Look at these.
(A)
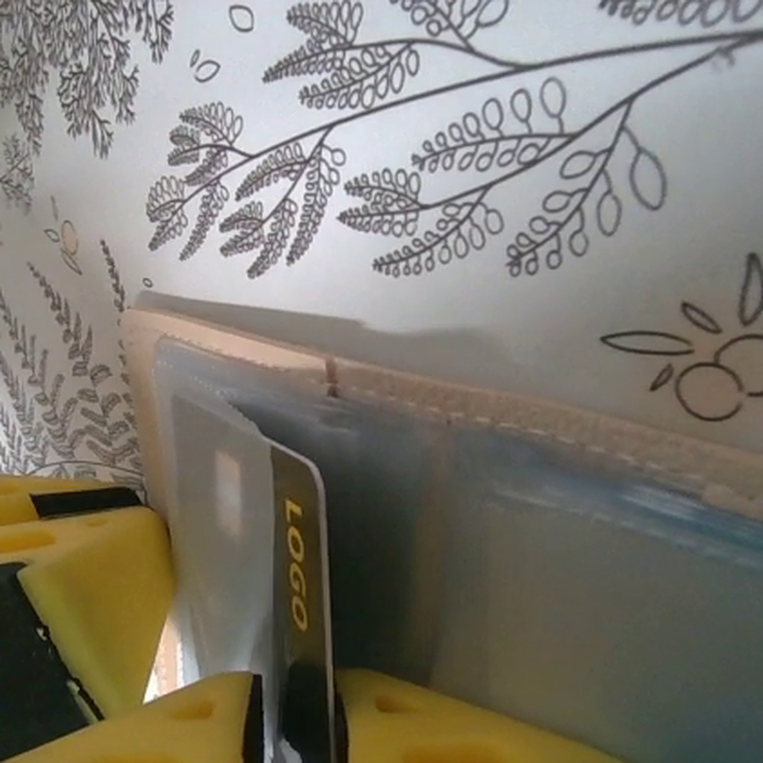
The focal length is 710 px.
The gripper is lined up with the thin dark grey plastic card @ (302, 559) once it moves 0.1cm to the right and 2.1cm up.
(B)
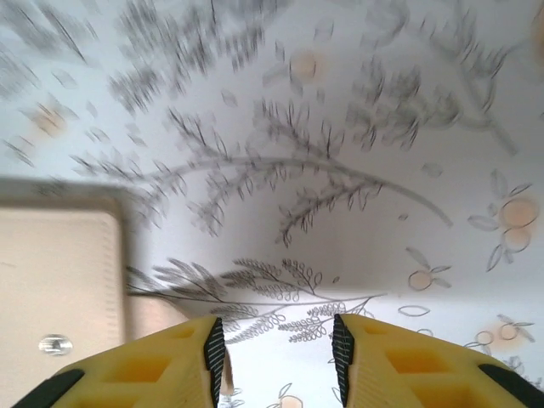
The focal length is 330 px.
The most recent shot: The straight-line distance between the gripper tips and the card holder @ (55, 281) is 8.3cm.
